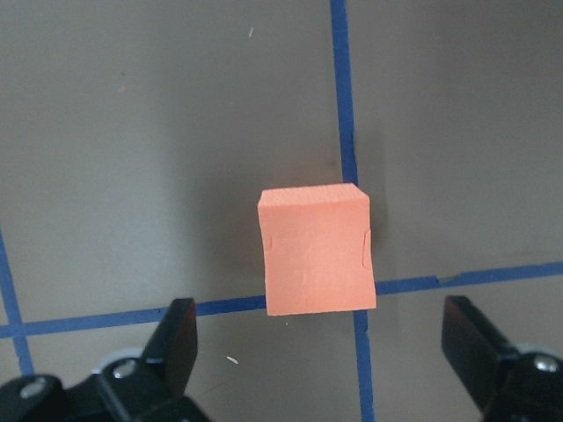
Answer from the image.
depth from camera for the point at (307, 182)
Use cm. Around 27.7 cm.
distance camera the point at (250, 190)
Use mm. Around 277 mm.
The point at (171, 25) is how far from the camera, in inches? Around 10.1 in.
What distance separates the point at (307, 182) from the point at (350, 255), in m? Around 0.069 m.
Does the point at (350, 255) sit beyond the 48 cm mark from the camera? No.
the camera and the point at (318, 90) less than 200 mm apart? No.
